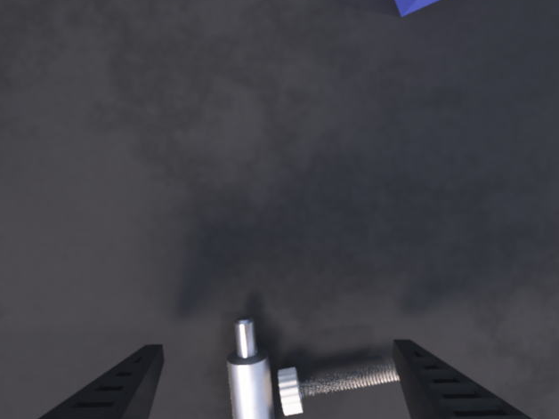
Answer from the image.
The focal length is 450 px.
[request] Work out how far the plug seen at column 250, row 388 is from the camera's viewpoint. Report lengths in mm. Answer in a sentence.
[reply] Relative to the camera, the plug seen at column 250, row 388 sits at a depth of 121 millimeters.
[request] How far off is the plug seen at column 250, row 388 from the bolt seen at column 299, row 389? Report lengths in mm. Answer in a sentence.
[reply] Taking depth into account, the bolt seen at column 299, row 389 and the plug seen at column 250, row 388 are 14 millimeters apart.
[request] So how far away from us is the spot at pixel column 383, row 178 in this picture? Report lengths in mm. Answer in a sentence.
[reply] The distance between the lens and the spot at pixel column 383, row 178 is 126 millimeters.
